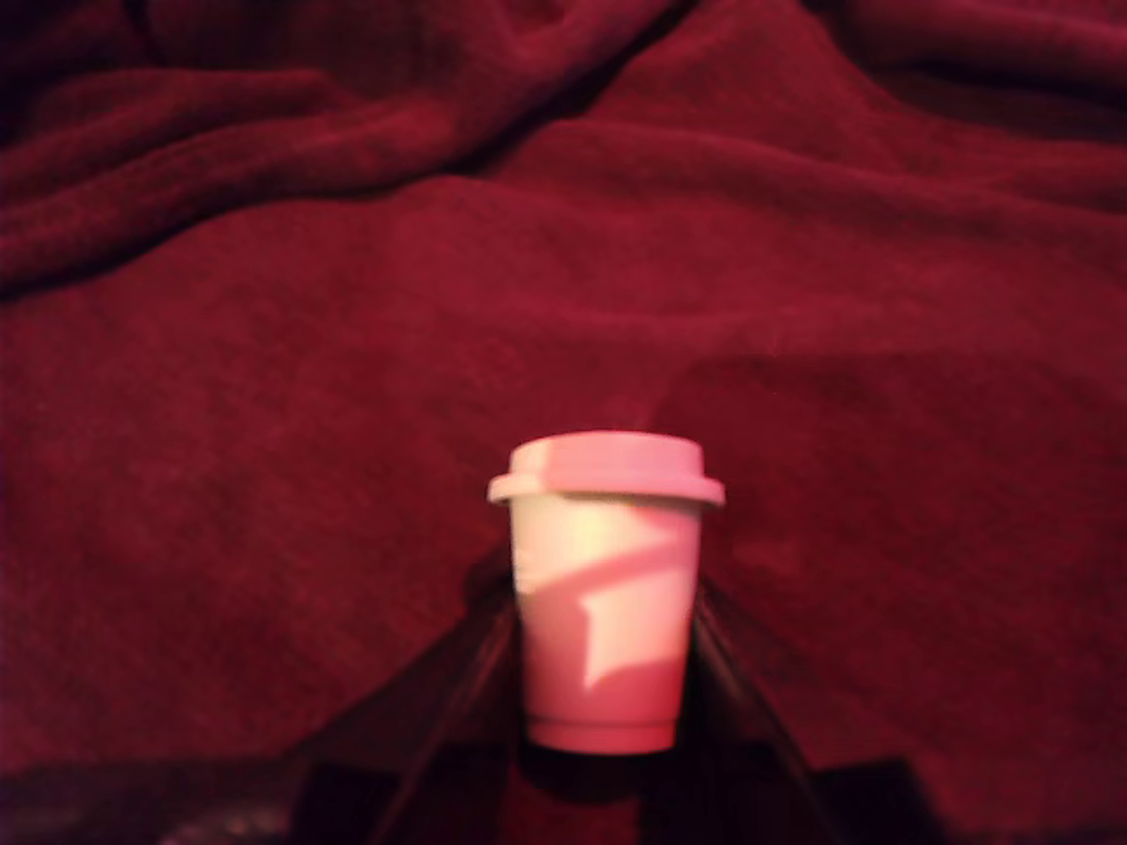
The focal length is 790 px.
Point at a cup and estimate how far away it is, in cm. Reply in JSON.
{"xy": [604, 502], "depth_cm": 10.6}
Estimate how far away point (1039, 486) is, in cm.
15.3
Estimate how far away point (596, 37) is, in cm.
21.5
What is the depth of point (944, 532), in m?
0.147
